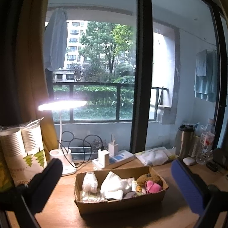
[INFO] the surface at <22, 182> to the cardboard box @ <121, 202> dist: 30.1 centimeters
[INFO] the surface at <207, 124> range from camera: 50.4 centimeters
[INFO] depth reading for the surface at <112, 211>: 28.9 centimeters
[INFO] depth to the cardboard box @ <121, 202>: 27.7 centimeters
[INFO] the surface at <91, 21> z distance from camera: 59.5 centimeters
[INFO] 3D dist the surface at <70, 42> to the surface at <112, 211>: 75.5 centimeters
